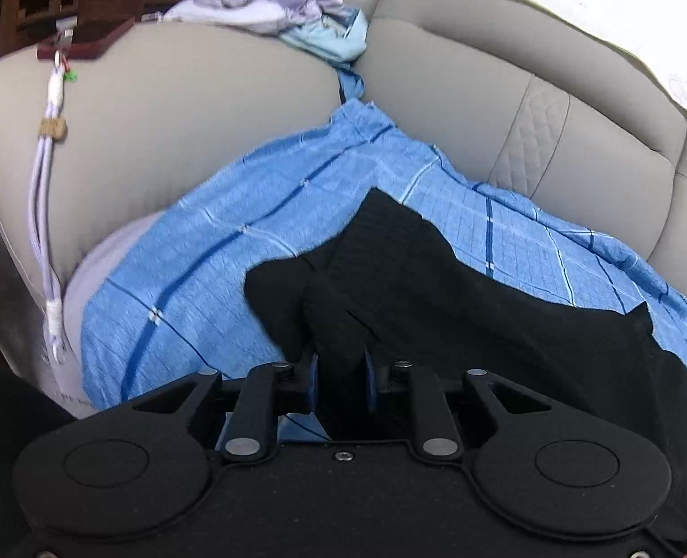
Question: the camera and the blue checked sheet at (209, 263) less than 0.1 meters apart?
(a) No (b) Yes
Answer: (a) No

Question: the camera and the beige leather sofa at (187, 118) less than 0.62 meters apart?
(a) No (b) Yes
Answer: (b) Yes

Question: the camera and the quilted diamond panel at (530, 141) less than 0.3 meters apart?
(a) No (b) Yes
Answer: (a) No

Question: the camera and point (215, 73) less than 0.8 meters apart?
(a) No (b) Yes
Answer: (b) Yes

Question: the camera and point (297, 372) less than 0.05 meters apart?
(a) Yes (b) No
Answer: (b) No

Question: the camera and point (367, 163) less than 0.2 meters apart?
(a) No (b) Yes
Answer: (a) No

